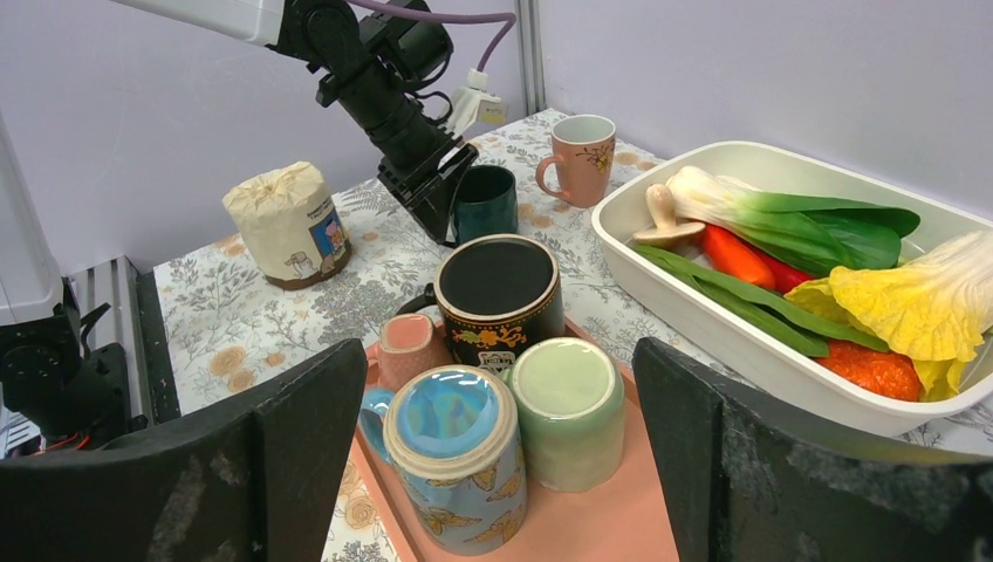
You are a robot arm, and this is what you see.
In the frame, is the green mug located at (563, 379) left or right of the gripper jaws?
Right.
To get the black patterned mug located at (494, 292) onto the green mug located at (563, 379), is the required image direction down or up?
Down.
For horizontal alignment with the stationary gripper, must the tray located at (604, 523) be moved to the left?
Yes.
is the tray located at (604, 523) down or up from the black patterned mug located at (494, 292) in the photo? one word answer
Down.
Would moving the gripper ahead by 0.2 m carry its fingertips past the green mug located at (563, 379)?
Yes.
